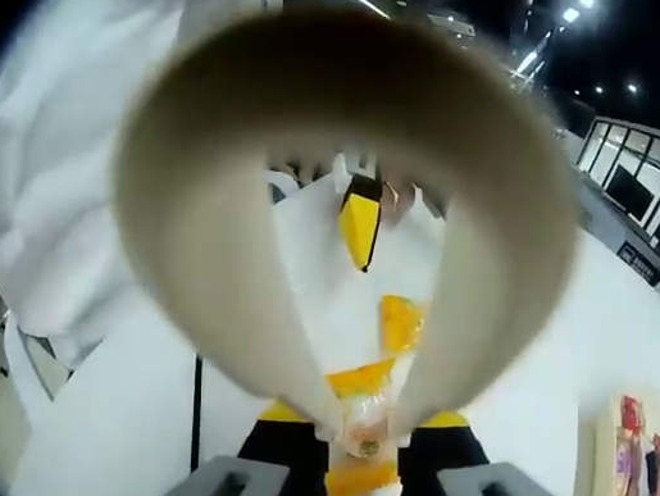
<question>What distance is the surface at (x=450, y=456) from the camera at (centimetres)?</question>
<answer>5.4 cm</answer>
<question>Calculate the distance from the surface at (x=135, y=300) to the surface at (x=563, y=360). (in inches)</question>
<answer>14.1 in</answer>
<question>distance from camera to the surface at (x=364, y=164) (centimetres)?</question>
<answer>19.6 cm</answer>
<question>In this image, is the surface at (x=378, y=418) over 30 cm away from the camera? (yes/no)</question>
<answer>No</answer>
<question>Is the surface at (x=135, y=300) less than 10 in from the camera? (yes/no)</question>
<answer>Yes</answer>
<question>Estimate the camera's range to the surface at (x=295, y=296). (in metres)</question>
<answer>0.185 m</answer>
